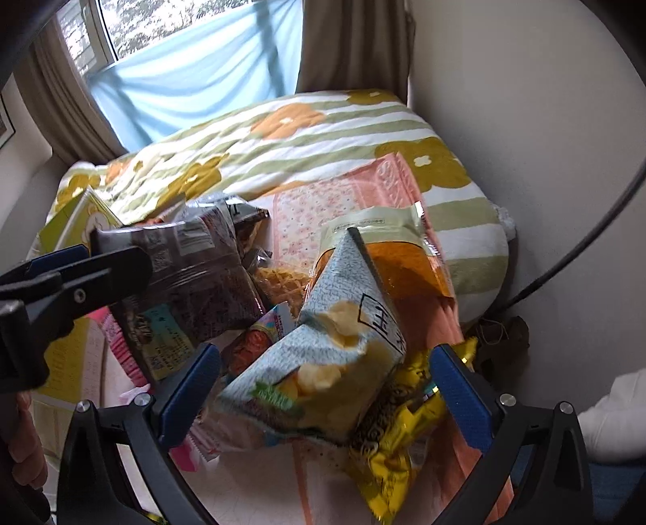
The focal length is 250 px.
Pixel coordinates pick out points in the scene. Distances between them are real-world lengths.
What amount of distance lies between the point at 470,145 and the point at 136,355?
40.45 inches

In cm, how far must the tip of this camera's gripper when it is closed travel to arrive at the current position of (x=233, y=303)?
6.6

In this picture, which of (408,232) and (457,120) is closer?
(408,232)

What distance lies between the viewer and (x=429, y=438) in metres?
0.12

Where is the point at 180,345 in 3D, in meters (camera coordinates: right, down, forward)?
(-0.085, 0.041, 0.126)

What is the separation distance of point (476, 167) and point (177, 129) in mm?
1628

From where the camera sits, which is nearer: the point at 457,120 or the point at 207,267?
the point at 207,267

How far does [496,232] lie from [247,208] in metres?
0.52

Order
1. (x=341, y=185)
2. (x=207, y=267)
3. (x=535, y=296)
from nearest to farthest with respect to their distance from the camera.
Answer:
(x=207, y=267)
(x=341, y=185)
(x=535, y=296)

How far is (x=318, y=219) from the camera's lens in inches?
11.78

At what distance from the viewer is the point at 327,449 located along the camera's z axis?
170 mm

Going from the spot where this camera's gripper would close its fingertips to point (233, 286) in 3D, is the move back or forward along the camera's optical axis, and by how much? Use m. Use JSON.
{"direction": "forward", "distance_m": 0.024}

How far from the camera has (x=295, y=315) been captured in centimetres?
21.5

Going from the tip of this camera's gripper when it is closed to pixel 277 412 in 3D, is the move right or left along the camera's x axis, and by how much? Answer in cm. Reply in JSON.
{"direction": "left", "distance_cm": 2.2}

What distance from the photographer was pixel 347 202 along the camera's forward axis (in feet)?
1.01

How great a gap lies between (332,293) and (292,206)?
218 millimetres

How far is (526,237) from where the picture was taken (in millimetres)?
541

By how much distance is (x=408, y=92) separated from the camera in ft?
3.19

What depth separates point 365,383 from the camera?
0.371ft

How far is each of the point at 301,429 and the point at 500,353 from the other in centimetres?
75.1

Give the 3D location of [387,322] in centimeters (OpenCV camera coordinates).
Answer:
(3.5, 2.5, 13.0)

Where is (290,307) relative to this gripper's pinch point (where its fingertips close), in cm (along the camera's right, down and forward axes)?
(-3.0, -0.9, 9.0)

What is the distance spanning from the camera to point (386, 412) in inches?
5.06

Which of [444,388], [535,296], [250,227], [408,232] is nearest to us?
[444,388]

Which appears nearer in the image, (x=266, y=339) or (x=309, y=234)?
(x=266, y=339)

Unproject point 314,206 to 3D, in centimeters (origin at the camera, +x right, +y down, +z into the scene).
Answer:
(-1.1, -8.9, 31.1)

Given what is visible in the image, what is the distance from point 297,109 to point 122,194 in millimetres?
856
